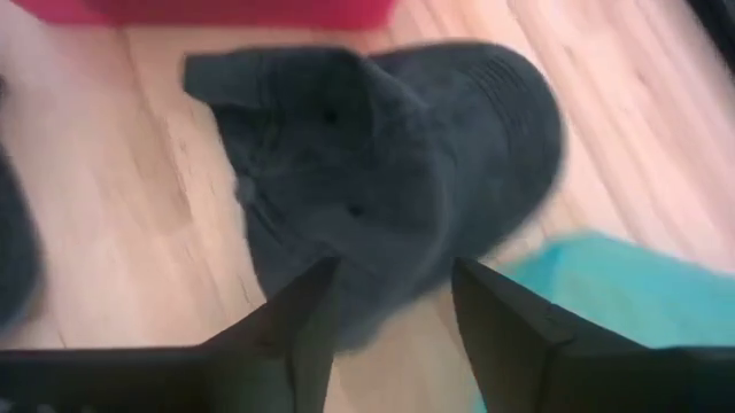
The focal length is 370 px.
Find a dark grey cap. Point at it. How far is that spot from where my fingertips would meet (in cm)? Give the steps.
Where the fingertips would meet: pixel (401, 271), depth ≈ 10.9 cm
Dark grey cap: pixel (379, 172), depth ≈ 20.0 cm
Ahead = object depth − fingertip depth = 20.0 − 10.9 = 9.1 cm
Right of the fingertips ≈ -0.3 cm
Down from the fingertips ≈ -3.8 cm
Distance = √(ahead² + right² + down²) = √(9.1² + (-0.3)² + (-3.8)²) = 9.9 cm
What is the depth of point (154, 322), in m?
0.212
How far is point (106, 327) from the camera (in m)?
0.210
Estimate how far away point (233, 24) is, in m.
0.246
